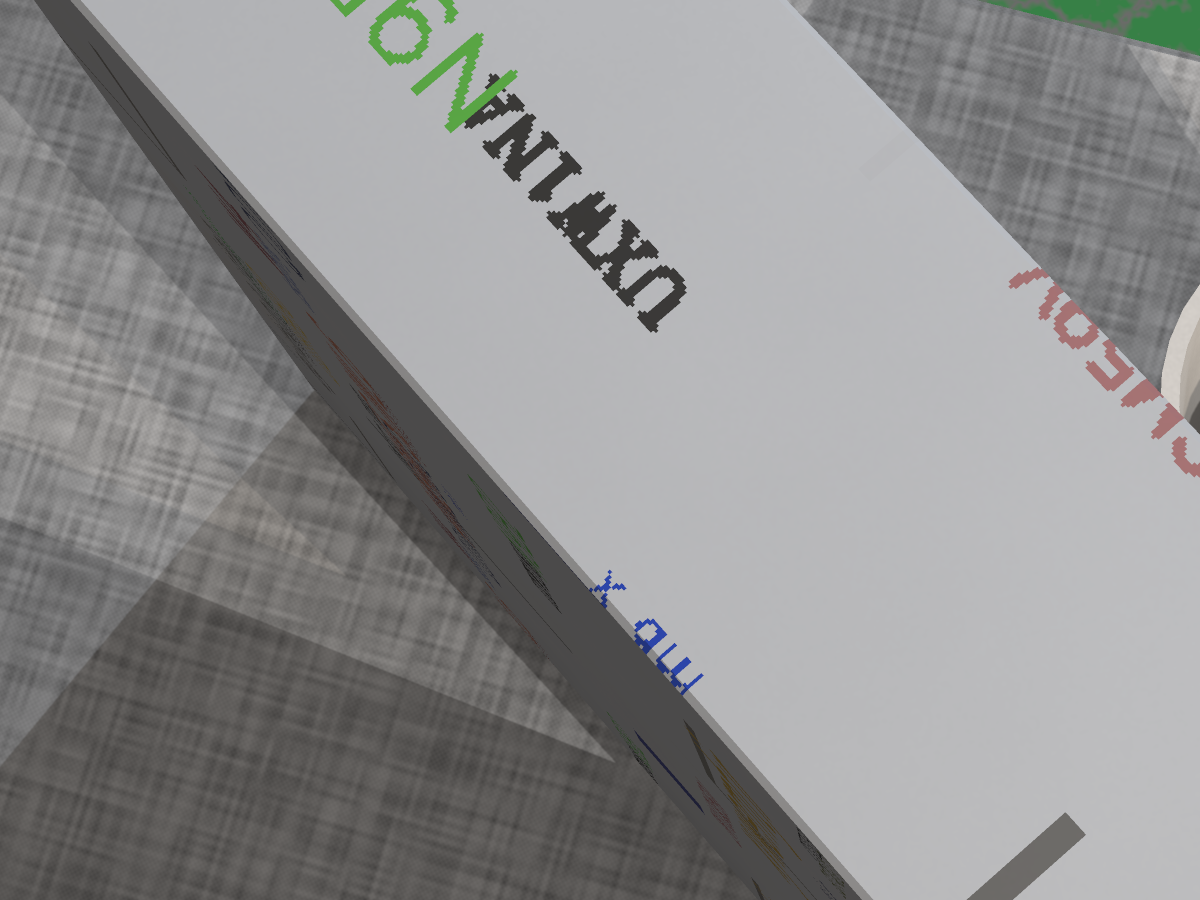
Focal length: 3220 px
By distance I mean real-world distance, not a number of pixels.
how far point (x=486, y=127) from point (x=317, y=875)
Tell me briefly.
~29.5 cm

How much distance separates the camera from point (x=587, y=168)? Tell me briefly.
Maybe 33.5 cm.

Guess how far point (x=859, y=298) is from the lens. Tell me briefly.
Roughly 32.9 cm.

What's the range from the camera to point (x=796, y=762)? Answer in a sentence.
Point (x=796, y=762) sits about 31.9 cm away.

